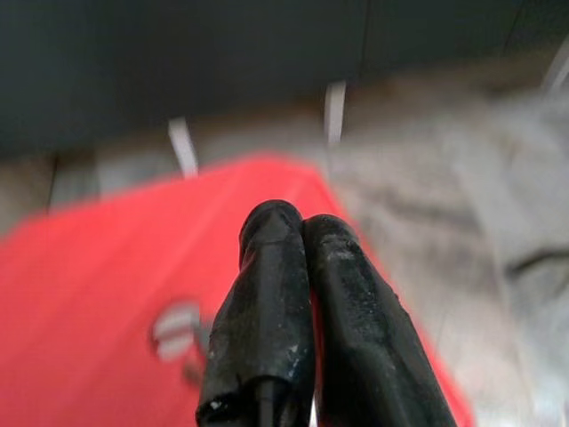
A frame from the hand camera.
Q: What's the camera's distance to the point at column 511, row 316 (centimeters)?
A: 63.9 cm
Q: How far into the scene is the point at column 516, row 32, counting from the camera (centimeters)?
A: 81.1 cm
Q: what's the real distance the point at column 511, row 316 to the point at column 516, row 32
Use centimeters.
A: 63.6 cm
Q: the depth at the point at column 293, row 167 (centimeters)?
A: 28.3 cm
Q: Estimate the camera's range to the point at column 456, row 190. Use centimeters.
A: 83.7 cm
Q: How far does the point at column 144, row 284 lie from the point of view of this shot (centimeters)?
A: 21.4 cm
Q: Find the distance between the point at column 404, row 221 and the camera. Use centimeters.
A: 78.9 cm
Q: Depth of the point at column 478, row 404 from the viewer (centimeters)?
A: 55.2 cm
